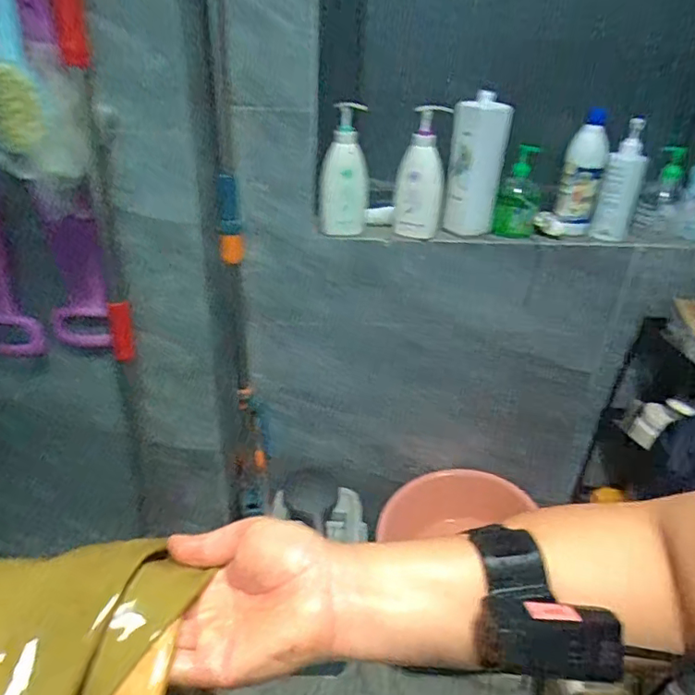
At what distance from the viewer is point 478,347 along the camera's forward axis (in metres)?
1.130

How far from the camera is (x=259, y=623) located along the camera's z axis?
0.948ft

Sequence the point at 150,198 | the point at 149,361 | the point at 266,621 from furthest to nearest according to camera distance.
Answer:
the point at 149,361 > the point at 150,198 > the point at 266,621

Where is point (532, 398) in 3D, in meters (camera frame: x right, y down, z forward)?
(0.426, 0.118, 1.225)

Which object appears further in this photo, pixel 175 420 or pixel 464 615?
pixel 175 420

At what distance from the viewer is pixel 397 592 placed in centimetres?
29.2

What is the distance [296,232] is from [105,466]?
52.6 cm

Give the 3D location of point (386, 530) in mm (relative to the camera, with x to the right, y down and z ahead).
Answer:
(95, 444, 1288)

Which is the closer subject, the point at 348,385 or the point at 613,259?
the point at 613,259

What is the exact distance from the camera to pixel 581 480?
1.335 m

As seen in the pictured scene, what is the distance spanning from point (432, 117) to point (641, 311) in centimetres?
59.0

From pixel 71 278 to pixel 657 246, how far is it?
1024 millimetres

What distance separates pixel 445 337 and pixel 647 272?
0.410 metres

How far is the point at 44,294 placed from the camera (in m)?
0.732

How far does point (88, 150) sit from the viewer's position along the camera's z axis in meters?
0.623

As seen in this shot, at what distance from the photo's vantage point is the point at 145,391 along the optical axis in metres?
0.849

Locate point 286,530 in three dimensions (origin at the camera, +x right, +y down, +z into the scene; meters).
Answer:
(-0.036, 0.109, 0.319)

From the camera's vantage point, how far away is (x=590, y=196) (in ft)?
3.122

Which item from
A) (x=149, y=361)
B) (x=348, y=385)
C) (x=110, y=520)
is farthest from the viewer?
(x=348, y=385)

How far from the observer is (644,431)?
3.620 ft

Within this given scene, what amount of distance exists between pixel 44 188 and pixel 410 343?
724 mm

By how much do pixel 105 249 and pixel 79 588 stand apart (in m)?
0.501
